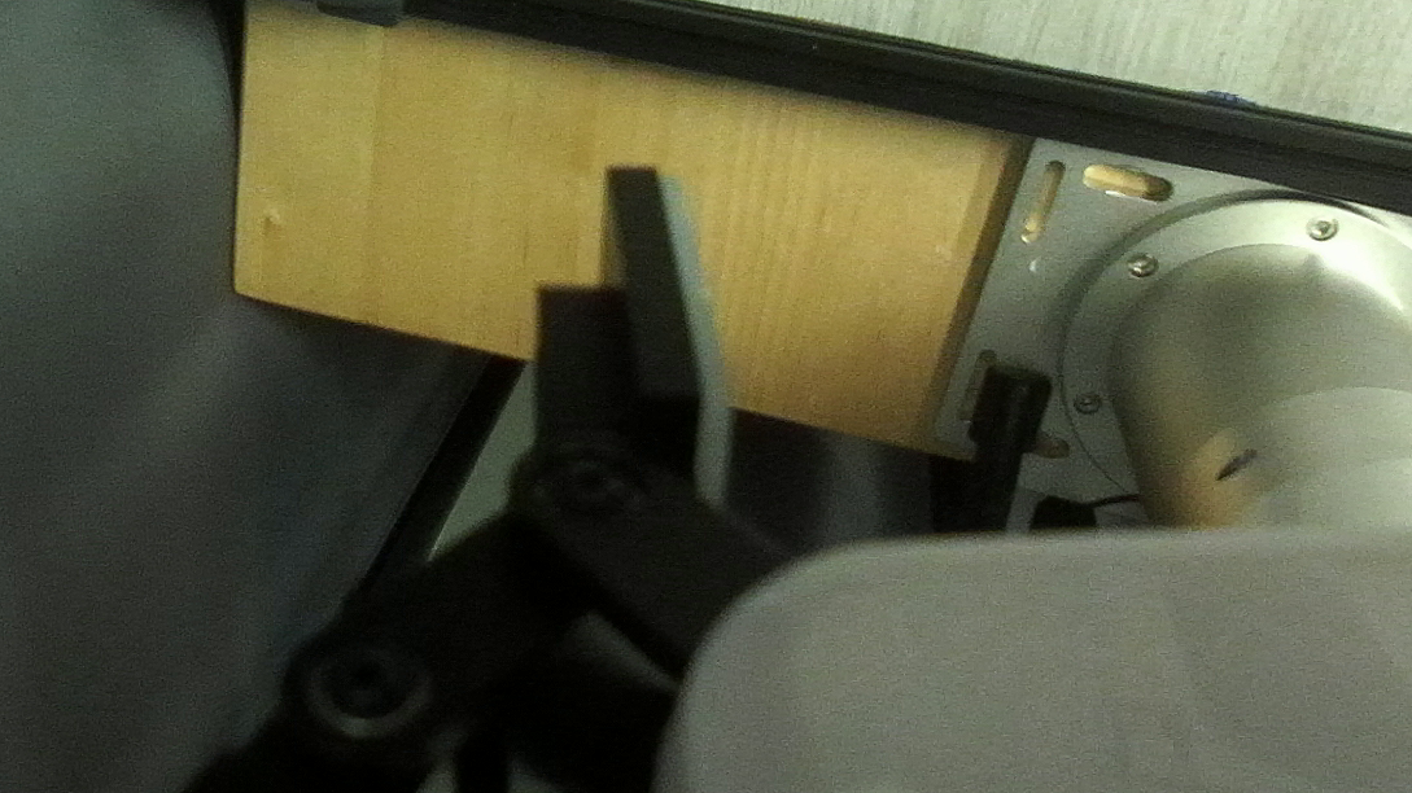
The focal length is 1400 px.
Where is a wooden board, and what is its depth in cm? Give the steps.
Position in the image: (435, 135)
Edges: (243, 138), (969, 293)
Span in pixels = √((969 − 243)² + (293 − 138)²) = 742 px
Real span ≈ 28.8 cm
Distance from the camera = focal length × real span / span in pixels = 1400 × 28.8 / 742 = 54.3 cm
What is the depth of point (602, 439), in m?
0.111
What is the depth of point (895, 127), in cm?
49.6
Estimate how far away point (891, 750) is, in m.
0.071
